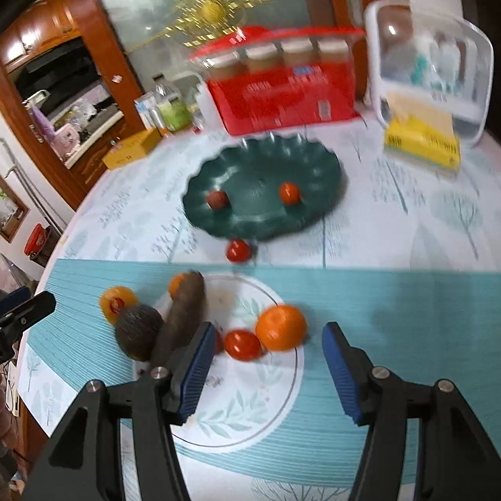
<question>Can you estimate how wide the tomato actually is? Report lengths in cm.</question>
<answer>3.4</answer>
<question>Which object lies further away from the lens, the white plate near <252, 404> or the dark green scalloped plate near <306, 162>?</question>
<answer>dark green scalloped plate</answer>
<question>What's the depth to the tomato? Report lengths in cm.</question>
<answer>20.5</answer>
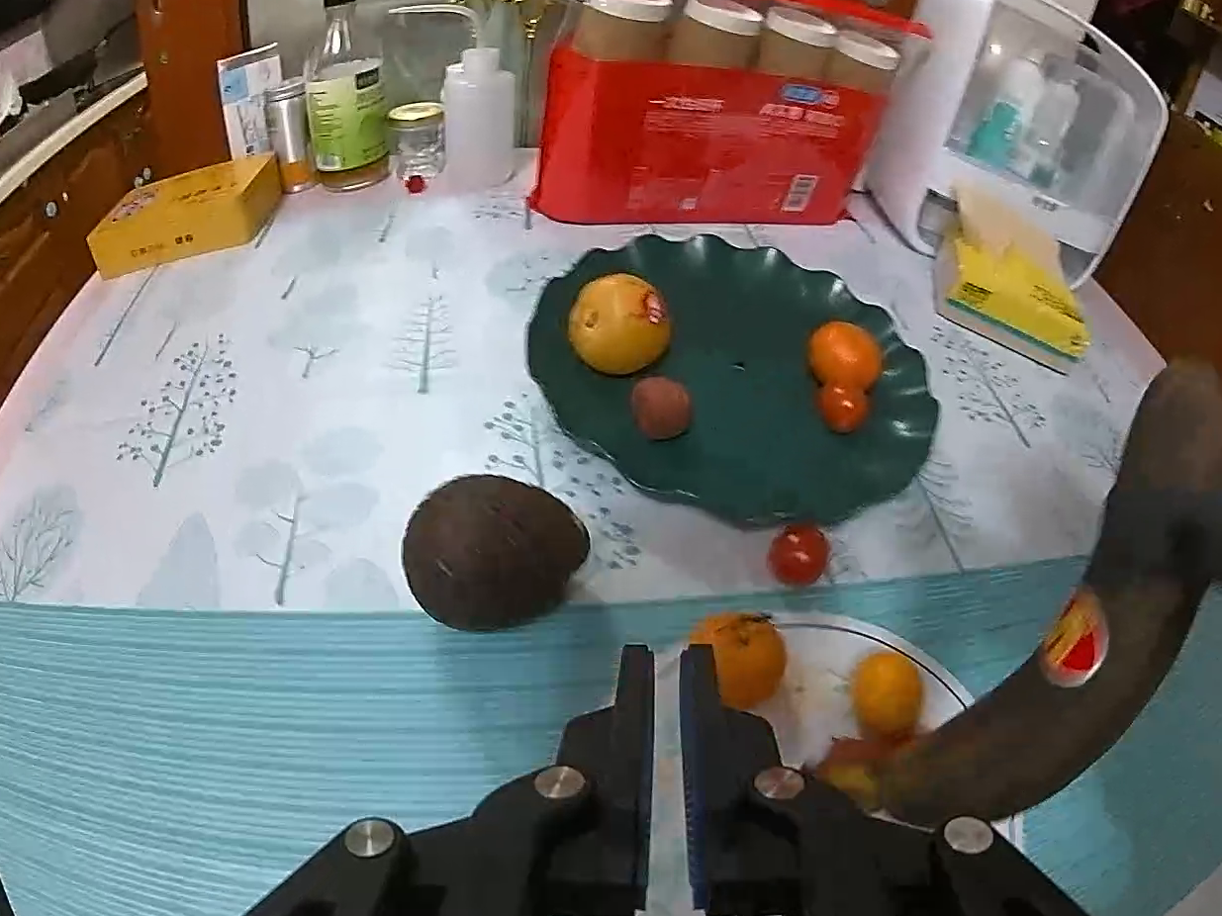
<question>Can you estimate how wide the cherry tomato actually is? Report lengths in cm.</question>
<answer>2.9</answer>
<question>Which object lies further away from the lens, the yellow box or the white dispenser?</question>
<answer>white dispenser</answer>
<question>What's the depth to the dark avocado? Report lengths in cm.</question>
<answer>19.9</answer>
